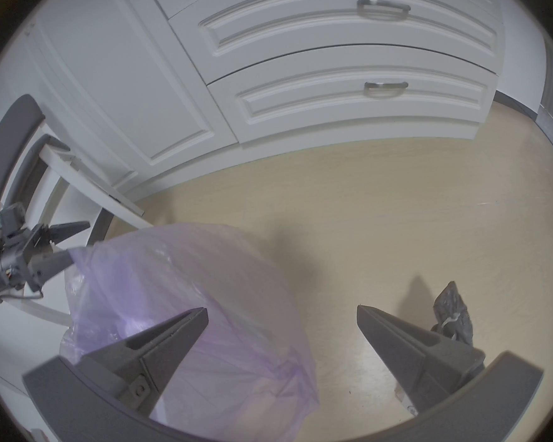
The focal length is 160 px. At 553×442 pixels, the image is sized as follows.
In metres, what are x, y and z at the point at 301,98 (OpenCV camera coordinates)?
(0.056, -0.284, 0.326)

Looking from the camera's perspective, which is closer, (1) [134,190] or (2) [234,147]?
(2) [234,147]

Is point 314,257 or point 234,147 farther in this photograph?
point 234,147

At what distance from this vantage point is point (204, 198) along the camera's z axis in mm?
499

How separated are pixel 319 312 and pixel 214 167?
1.745 ft

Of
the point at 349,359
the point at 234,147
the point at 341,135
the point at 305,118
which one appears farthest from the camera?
the point at 234,147

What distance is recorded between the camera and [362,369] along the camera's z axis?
0.18 m

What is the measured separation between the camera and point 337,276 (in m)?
0.27

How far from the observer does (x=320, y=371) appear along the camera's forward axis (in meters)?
0.20

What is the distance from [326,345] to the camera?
8.55 inches

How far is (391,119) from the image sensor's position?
340 mm

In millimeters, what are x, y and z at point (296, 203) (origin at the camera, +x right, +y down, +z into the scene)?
(47, -41, 377)

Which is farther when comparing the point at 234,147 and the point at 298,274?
the point at 234,147

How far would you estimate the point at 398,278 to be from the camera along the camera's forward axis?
0.762ft

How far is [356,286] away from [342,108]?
396mm

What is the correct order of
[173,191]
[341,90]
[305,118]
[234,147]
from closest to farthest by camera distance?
1. [341,90]
2. [305,118]
3. [234,147]
4. [173,191]

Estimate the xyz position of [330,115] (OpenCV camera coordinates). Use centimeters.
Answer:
(13.3, -26.3, 35.5)

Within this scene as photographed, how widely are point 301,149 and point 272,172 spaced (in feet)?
0.38

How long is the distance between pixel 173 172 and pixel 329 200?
1.841 feet

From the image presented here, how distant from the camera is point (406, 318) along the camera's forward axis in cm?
19.6

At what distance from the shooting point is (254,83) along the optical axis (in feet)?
0.98

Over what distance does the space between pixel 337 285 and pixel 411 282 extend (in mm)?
136

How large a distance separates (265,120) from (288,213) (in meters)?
0.24
